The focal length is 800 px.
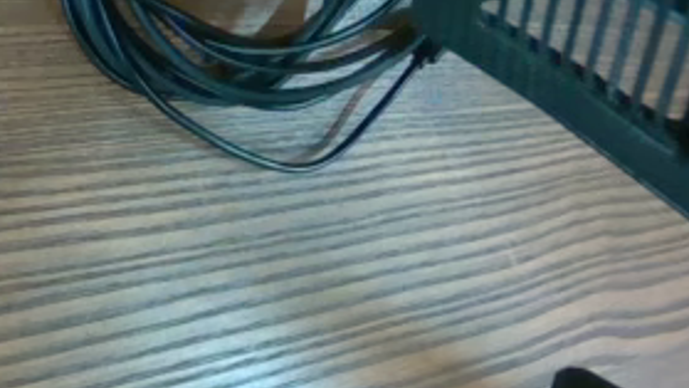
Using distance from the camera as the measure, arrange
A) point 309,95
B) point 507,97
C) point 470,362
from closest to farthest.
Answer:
point 309,95, point 507,97, point 470,362

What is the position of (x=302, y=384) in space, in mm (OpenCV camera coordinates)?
(-18, 74, 325)

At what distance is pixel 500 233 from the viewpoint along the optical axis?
1.252 ft

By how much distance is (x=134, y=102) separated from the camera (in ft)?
0.799

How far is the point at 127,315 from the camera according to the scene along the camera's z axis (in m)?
0.262

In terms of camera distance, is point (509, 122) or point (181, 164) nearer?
point (181, 164)

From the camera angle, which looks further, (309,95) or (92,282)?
(309,95)

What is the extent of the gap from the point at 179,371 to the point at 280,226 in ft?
0.207

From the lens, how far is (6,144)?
21.9 centimetres

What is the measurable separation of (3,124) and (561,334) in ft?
1.010

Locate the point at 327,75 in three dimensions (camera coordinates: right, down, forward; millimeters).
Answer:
(-7, -43, 291)

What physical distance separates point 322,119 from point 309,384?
106 mm

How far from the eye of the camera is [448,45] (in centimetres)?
19.2

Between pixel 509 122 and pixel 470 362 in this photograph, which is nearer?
pixel 509 122

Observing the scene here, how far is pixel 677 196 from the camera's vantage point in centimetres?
17.9

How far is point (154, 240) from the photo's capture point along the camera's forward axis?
262 millimetres

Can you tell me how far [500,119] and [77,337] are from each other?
0.662ft

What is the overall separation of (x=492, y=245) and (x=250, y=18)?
0.170 meters

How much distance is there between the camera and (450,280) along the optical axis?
14.48 inches

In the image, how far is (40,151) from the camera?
0.744ft

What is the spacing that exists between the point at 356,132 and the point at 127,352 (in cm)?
11.5

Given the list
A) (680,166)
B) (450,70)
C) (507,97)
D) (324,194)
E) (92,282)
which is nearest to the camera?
(680,166)

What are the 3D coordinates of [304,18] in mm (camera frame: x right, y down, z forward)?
(-14, -61, 280)
